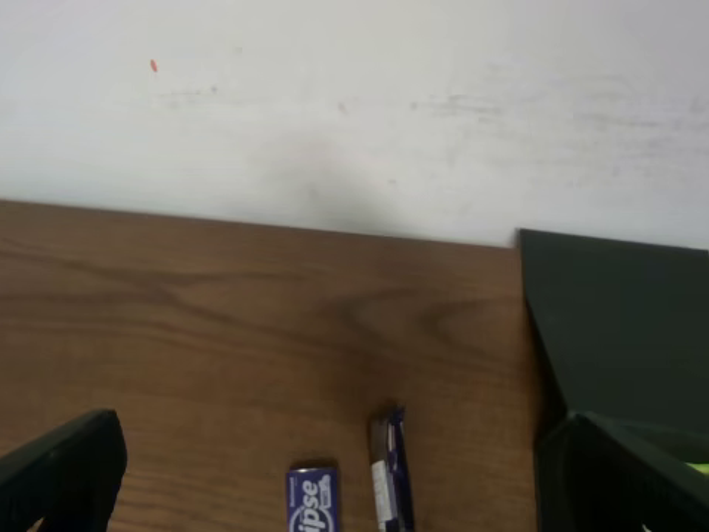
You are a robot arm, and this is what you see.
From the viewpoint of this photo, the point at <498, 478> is 38.9 cm away.
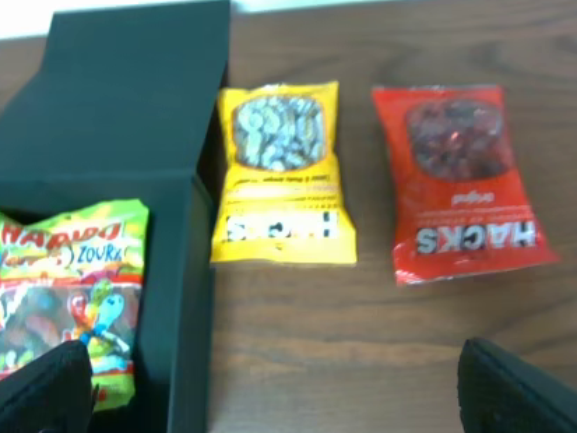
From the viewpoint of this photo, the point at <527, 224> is 35.0 cm away.
